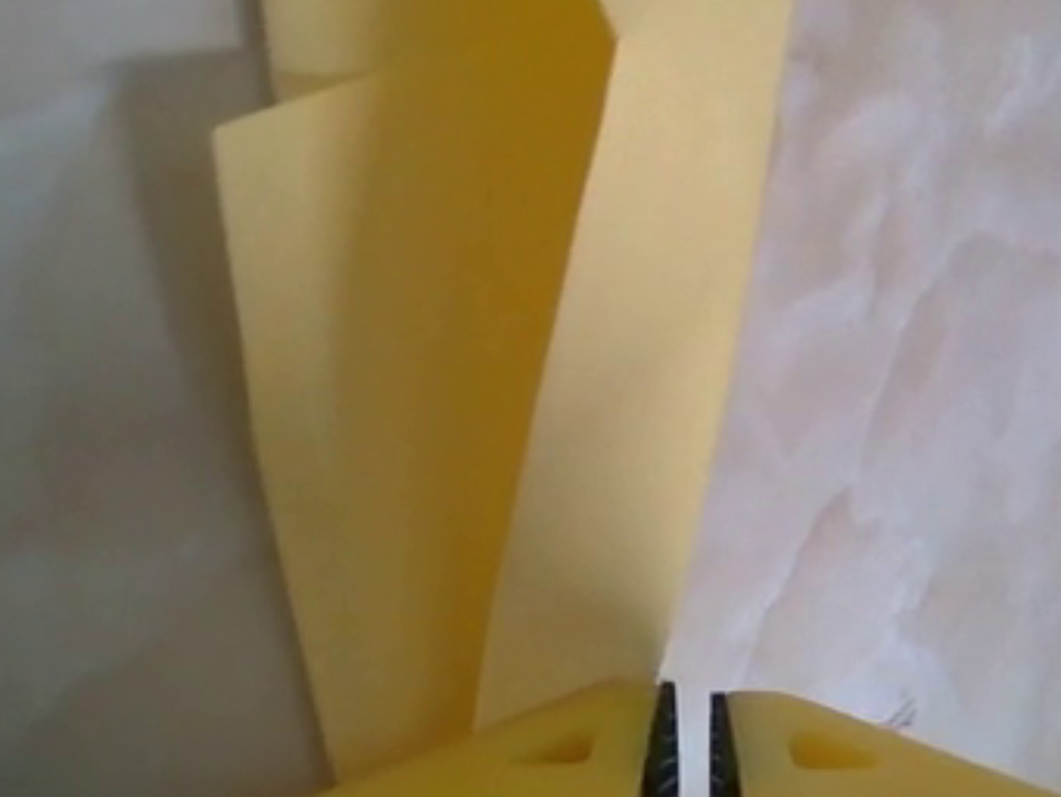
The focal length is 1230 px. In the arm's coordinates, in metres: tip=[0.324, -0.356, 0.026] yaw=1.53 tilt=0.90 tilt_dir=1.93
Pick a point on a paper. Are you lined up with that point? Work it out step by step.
Paper: at (524, 325)
Spot straight below the gripper: (605, 708)
Error right in the picture ≈ -0.012 m
Error up in the picture ≈ 0.034 m
Picture right, in the arm's axes = (cos(yaw), sin(yaw)) = (cos(1.53), sin(1.53)) = (0.041, 0.999)
Picture up, in the arm's axes = (-sin(yaw), cos(yaw)) = (-0.999, 0.041)
Move = error right * picture right + error up * picture up = -0.012 * (0.041, 0.999) + 0.034 * (-0.999, 0.041) = (-0.034, -0.011) m
Target = tip + move = (0.324, -0.356) + (-0.034, -0.011) = (0.290, -0.367) m
Length of the move = sqrt((-0.034)^2 + (-0.011)^2) = 0.036 m
Lined up (within 0.02 m)? 0.036 >= 0.02, so no
